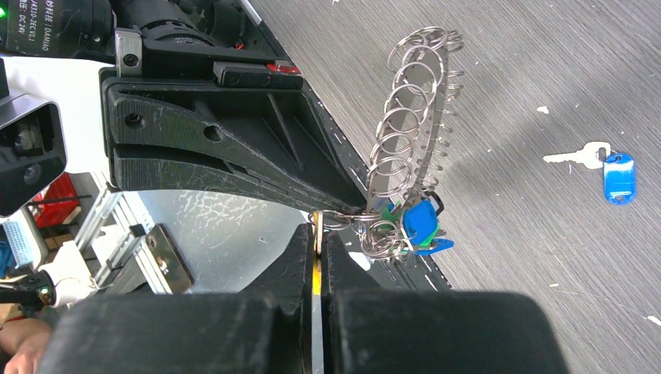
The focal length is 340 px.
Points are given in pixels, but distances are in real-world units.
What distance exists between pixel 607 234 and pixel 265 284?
38.1 cm

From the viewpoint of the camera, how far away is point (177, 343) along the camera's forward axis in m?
0.032

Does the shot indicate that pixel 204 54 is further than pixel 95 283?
No

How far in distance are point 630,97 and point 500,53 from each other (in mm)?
121

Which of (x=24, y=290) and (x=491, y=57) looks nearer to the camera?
(x=491, y=57)

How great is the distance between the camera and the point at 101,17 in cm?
18.6

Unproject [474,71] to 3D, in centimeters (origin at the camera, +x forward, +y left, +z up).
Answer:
(36.3, -16.0, 13.0)

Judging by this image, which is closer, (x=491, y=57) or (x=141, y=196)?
(x=491, y=57)

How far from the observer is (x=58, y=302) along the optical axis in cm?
81.9

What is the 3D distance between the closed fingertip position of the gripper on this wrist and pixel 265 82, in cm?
8.7

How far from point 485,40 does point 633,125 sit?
15.8cm

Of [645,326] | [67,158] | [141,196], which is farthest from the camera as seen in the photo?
[141,196]

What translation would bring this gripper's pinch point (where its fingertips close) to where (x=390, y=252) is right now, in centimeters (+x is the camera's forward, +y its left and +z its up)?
(4.4, -4.0, -1.7)

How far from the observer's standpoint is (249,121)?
0.179 meters

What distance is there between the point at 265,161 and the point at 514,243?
32.5cm

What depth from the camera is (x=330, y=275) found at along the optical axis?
0.087 metres

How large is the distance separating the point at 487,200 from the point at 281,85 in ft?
0.951

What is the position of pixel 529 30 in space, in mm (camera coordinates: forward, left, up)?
(332, -203, 160)

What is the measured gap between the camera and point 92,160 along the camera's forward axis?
17.1cm

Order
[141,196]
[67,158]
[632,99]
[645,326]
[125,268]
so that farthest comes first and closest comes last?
[125,268]
[141,196]
[645,326]
[632,99]
[67,158]

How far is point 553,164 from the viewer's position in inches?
13.39

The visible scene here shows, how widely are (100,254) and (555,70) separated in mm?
974

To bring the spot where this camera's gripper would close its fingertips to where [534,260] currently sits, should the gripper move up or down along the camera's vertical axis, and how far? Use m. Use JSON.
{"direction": "down", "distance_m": 0.057}

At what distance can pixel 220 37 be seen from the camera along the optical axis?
0.474m

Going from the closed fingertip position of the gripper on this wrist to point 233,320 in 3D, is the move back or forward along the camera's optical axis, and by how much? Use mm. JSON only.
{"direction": "back", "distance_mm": 116}

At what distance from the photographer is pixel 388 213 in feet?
0.601

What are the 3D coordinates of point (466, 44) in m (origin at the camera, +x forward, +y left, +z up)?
(0.362, -0.152, 0.159)
